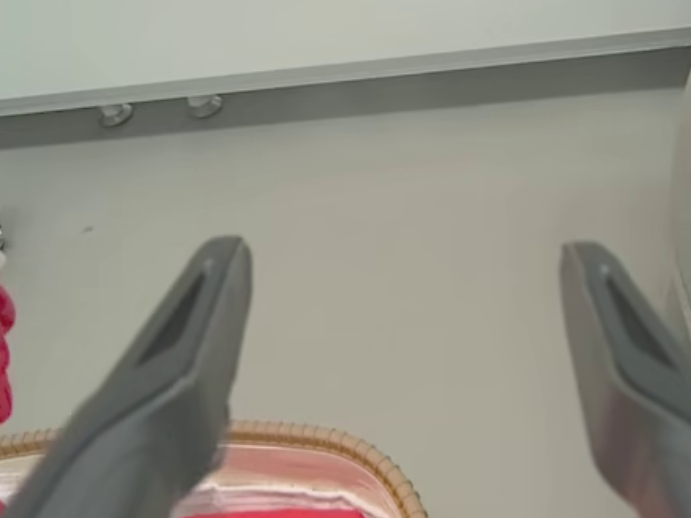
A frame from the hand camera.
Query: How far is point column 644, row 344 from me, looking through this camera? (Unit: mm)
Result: Approx. 87 millimetres
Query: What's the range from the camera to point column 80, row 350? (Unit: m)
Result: Approx. 0.700 metres
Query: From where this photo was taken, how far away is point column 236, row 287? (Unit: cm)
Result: Approx. 10.2 centimetres
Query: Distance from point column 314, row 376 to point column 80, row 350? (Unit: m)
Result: Approx. 0.224 metres
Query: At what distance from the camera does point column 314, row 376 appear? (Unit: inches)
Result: Approx. 24.7 inches
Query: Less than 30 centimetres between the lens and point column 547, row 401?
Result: No
